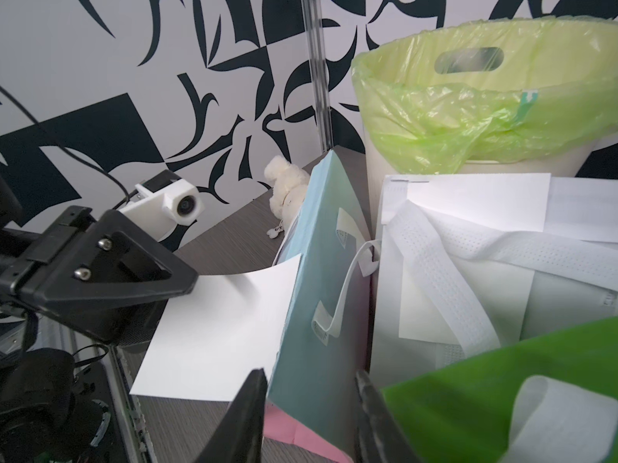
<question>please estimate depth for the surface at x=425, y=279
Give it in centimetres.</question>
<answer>roughly 14.9 cm</answer>
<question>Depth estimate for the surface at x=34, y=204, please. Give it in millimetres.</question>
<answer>roughly 476 mm</answer>
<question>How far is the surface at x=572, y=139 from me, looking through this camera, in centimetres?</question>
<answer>roughly 19.3 cm</answer>
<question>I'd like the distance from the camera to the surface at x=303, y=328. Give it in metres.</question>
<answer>roughly 0.172 m</answer>
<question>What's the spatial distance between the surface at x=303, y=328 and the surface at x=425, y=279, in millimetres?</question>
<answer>roughly 83 mm</answer>
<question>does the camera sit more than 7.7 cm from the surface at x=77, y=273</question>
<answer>yes</answer>
